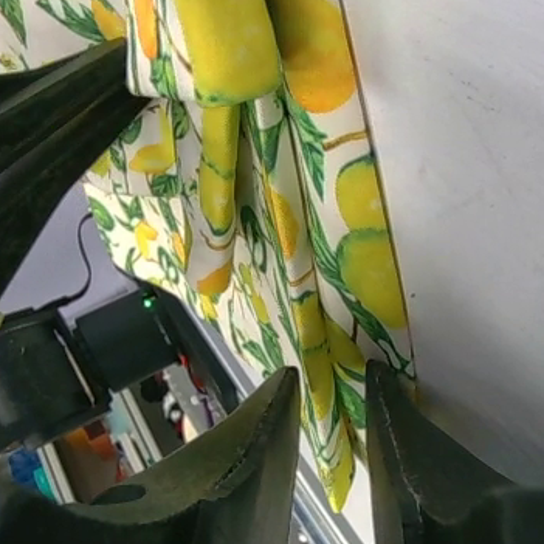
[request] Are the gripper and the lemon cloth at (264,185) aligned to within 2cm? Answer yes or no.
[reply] No
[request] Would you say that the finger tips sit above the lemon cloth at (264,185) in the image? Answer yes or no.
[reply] No
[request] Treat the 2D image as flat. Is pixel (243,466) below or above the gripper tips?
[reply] Below
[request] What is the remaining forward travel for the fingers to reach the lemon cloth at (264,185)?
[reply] 1.0in
